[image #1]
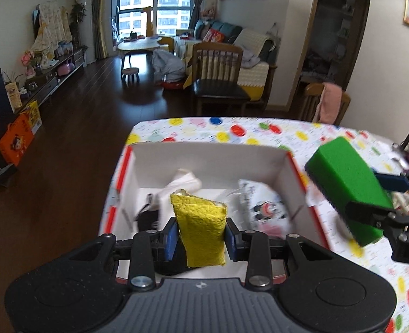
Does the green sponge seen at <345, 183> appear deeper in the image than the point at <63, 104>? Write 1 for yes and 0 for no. 0
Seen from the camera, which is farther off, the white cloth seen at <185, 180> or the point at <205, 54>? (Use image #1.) The point at <205, 54>
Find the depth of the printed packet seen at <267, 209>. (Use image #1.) 325 mm
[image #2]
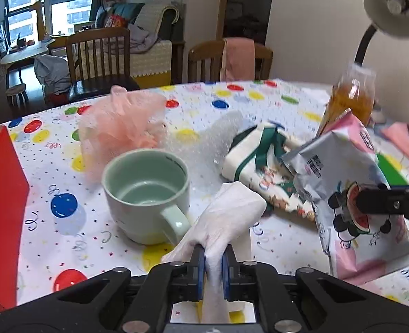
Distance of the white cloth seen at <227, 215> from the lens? 148 mm
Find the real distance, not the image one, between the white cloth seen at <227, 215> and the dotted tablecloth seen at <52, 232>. 236 mm
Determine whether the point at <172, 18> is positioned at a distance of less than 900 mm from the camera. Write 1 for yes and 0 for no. 0
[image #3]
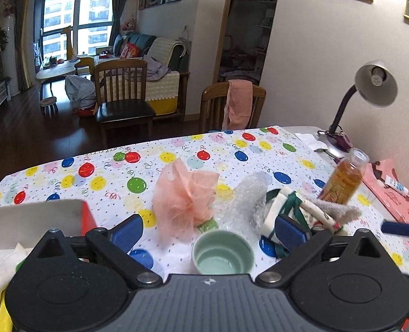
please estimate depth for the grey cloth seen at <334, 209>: 342 mm
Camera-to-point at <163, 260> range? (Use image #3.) 319 mm
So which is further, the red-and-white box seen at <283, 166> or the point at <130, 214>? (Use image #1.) The red-and-white box seen at <283, 166>
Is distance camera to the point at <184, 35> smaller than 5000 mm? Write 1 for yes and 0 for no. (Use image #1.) 1
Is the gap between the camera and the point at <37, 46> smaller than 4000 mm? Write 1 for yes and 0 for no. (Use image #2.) 1
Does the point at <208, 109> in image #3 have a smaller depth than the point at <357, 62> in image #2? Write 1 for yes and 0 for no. 0
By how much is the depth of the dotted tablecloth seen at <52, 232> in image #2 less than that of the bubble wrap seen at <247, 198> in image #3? 172 mm
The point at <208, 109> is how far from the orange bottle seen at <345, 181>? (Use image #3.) 864 mm
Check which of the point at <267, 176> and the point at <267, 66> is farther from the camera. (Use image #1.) The point at <267, 66>
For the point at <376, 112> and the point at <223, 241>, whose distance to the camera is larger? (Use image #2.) The point at <376, 112>
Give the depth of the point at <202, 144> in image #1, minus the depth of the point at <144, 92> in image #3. -1315 mm
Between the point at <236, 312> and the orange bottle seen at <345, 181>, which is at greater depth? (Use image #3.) The orange bottle seen at <345, 181>
